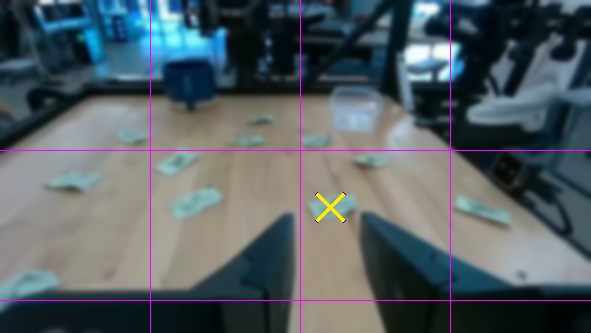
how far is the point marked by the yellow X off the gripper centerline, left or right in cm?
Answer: 2.8 to the right
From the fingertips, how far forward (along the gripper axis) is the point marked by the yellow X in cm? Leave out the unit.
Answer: 23.0
